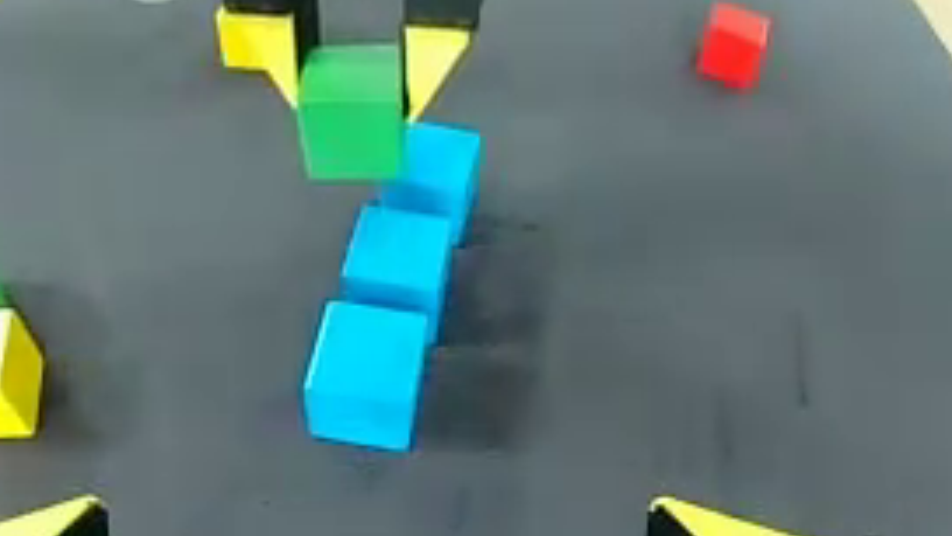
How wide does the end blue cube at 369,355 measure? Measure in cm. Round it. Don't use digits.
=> Three centimetres.
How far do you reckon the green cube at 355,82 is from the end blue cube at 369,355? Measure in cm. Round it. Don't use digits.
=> Eight centimetres.
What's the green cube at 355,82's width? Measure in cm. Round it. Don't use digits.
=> Three centimetres.
